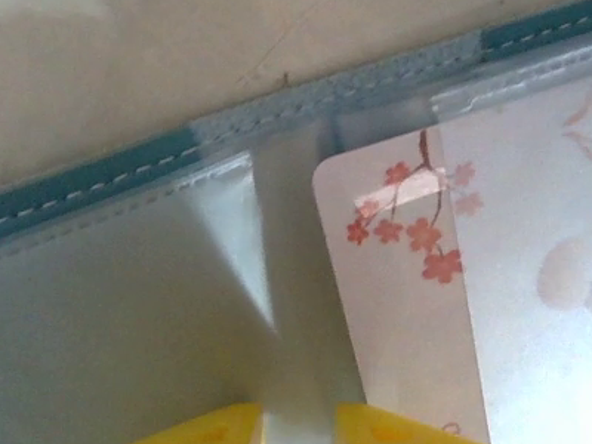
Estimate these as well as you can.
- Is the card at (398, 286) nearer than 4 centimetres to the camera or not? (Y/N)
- N
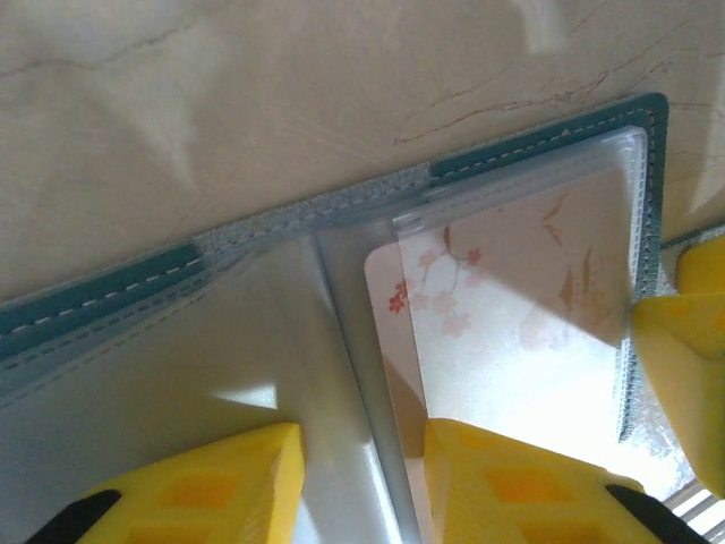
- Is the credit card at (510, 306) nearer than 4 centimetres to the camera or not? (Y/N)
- N
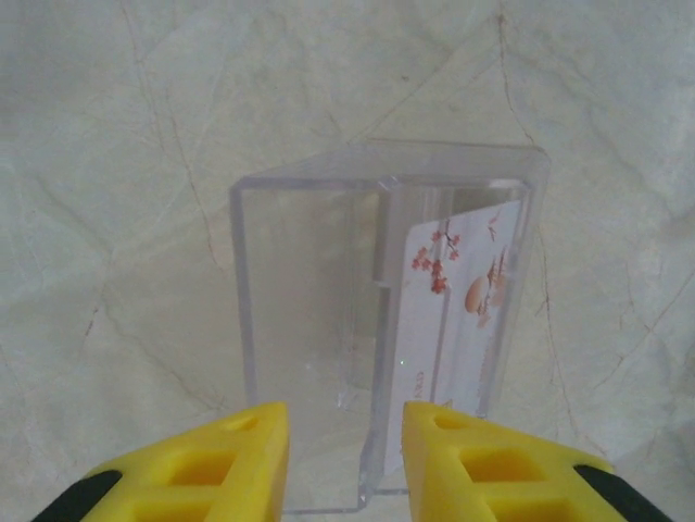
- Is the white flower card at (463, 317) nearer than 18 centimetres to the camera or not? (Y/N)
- Y
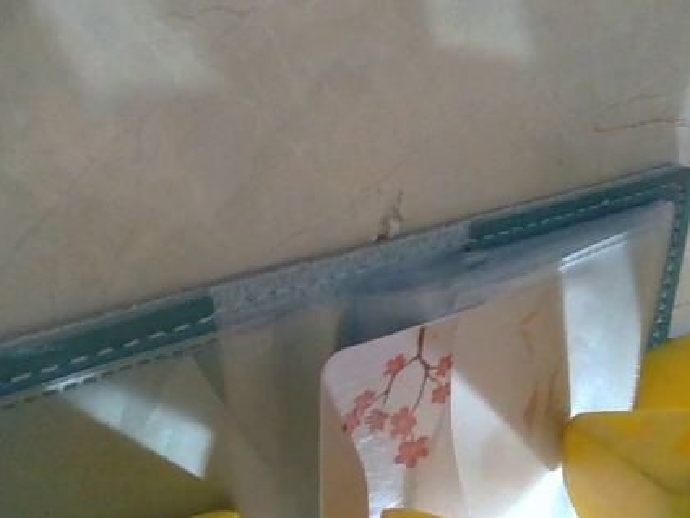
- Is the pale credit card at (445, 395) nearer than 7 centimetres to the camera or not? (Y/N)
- N
